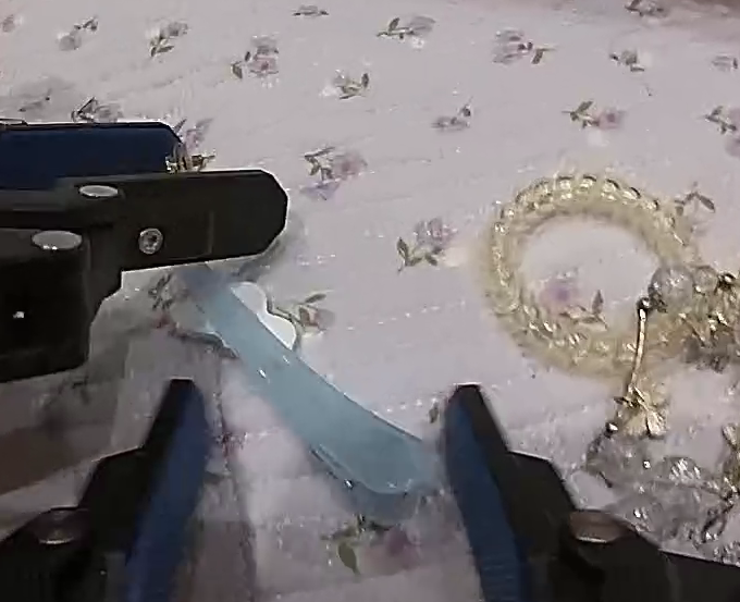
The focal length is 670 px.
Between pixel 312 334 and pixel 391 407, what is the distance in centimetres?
2.4

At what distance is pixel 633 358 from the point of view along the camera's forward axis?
0.135 metres

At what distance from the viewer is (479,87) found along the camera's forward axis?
0.599 ft

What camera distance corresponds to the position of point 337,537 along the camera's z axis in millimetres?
120

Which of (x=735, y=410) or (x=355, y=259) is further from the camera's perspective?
(x=355, y=259)

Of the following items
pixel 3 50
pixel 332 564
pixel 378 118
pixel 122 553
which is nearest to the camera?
pixel 122 553

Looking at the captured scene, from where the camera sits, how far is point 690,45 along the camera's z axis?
0.183m

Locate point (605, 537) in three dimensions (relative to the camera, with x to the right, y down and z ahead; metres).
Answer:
(0.031, 0.031, 0.080)

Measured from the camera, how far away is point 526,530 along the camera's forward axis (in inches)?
3.31

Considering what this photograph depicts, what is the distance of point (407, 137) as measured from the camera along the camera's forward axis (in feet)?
0.574

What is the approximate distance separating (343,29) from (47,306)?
0.500 ft

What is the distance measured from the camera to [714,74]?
17.5 cm

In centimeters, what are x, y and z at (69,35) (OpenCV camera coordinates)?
(-10.9, -9.5, 21.1)

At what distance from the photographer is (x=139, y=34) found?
8.14 inches

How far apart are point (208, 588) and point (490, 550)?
0.056 metres

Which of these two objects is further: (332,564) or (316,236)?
(316,236)

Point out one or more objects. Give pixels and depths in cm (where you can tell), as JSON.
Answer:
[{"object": "clear bead bracelet", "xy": [567, 267]}, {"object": "pale blue hair clip", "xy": [317, 389], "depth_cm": 13.7}]

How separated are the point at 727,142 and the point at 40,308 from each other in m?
0.169
